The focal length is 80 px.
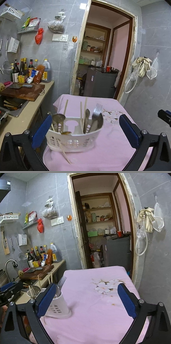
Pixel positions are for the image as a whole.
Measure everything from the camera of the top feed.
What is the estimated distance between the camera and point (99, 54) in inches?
87.76

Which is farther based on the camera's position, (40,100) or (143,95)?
(143,95)

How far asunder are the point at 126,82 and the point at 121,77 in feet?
0.425

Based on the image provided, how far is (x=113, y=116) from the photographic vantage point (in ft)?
1.598

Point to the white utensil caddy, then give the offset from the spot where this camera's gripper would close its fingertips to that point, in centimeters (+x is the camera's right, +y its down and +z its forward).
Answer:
(74,139), offset (-3.3, 10.7, 6.2)

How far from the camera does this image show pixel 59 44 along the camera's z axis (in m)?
0.778

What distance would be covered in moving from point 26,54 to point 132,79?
134.1 cm

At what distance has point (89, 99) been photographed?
2.102 ft

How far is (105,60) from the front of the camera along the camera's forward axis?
211.0 cm

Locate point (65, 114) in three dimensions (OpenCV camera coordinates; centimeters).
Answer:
(-11.3, 16.1, 42.9)

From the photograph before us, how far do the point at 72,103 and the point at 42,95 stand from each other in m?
0.245

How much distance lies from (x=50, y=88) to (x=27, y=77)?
13.16 inches

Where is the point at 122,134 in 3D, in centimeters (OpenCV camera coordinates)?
(19.2, 25.0, 33.6)

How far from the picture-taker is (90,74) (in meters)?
1.572

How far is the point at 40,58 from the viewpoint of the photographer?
790mm

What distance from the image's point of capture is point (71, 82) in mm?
962

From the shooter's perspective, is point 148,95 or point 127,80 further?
point 127,80

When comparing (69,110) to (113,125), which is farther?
(69,110)
